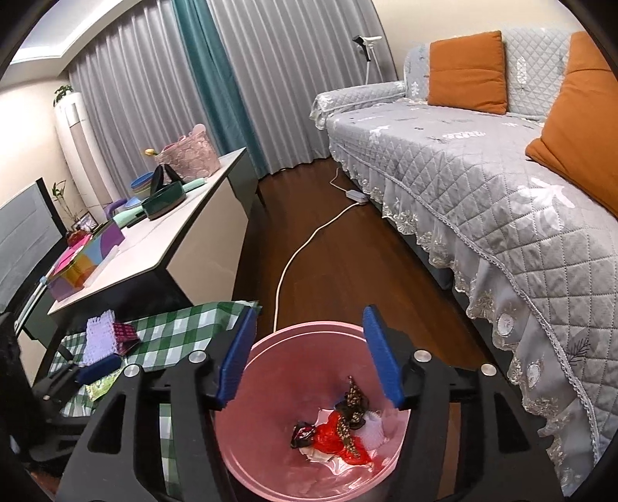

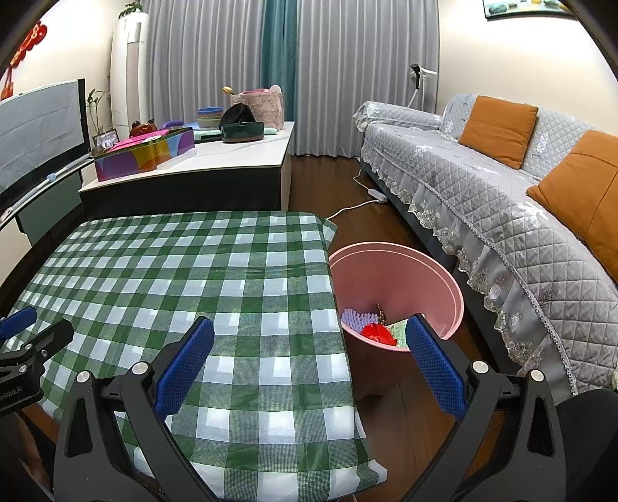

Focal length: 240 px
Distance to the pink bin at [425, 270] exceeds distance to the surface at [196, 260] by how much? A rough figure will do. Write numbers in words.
Eight centimetres
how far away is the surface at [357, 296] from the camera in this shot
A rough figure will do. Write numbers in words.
Fifty centimetres
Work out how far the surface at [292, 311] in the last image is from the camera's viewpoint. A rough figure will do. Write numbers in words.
Twenty-seven centimetres
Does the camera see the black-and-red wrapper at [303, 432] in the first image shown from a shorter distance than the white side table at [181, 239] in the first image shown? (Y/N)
Y
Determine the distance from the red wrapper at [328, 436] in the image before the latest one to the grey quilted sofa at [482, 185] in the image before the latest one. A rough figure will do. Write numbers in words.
Forty-seven centimetres
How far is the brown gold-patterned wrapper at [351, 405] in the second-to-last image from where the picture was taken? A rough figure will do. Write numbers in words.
Thirty-five centimetres
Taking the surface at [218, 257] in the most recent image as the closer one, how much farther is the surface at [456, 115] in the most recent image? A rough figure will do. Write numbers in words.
Ninety-five centimetres
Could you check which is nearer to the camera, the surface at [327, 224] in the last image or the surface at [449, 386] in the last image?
The surface at [449, 386] in the last image
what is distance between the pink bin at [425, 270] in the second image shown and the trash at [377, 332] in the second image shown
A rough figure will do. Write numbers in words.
Fifteen centimetres
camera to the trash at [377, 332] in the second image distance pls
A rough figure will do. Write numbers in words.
Forty-four centimetres
